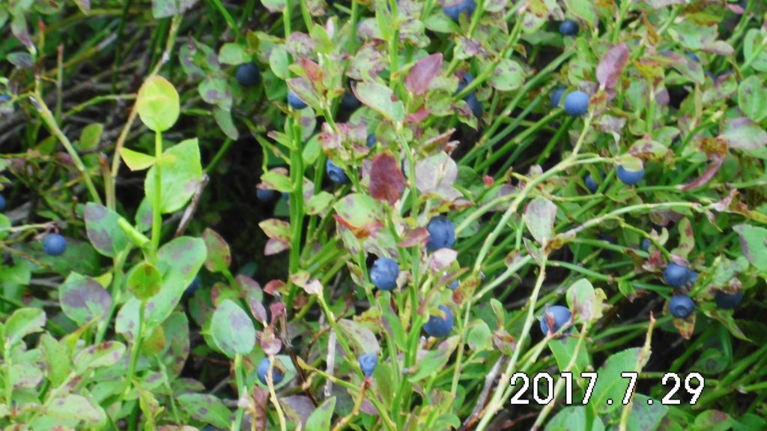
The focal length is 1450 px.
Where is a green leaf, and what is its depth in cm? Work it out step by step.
Location: (177, 176)
Endpoints: (161, 211), (195, 138)
Size in pixels = √((195 - 161)² + (211 - 138)²) = 81 px
True size ≈ 2.2 cm
Distance = focal length · true size / size in pixels = 1450 · 2.2 / 81 = 39.4 cm
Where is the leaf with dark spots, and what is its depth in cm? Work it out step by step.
Location: (232, 330)
Endpoints: (222, 302), (243, 354)
Size in pixels = √((243 - 222)² + (354 - 302)²) = 56 px
True size ≈ 1.6 cm
Distance = focal length · true size / size in pixels = 1450 · 1.6 / 56 = 41.4 cm
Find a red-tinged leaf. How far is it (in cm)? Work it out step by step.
Location: (386, 178)
Endpoints: (383, 153), (389, 204)
Size in pixels = √((389 - 383)² + (204 - 153)²) = 51 px
True size ≈ 1.4 cm
Distance = focal length · true size / size in pixels = 1450 · 1.4 / 51 = 39.8 cm
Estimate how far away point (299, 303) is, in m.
0.507
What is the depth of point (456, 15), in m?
0.505
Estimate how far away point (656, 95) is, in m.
0.525
